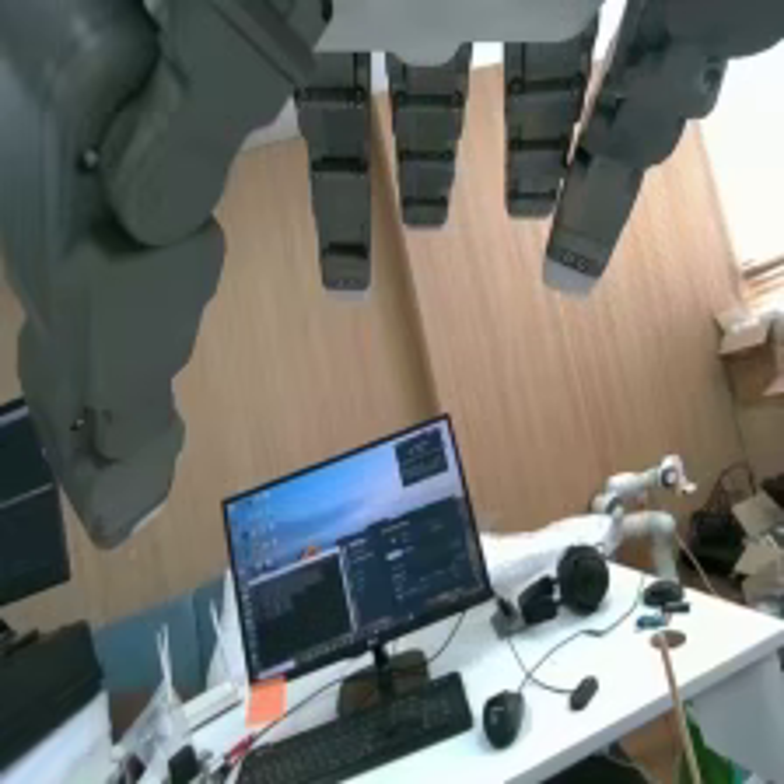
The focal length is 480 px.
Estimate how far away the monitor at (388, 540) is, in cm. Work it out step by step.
Physical size ≈ 53.3 cm
Opposite edges: (236, 591), (472, 512)
Size in pixels = √((472 - 236)² + (591 - 512)²) = 249 px
Distance from the camera = focal length × physical size / size in pixels = 480 × 53.3 / 249 = 102.7 cm
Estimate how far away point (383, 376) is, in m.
2.882
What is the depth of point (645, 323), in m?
3.021
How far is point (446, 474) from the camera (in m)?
1.083
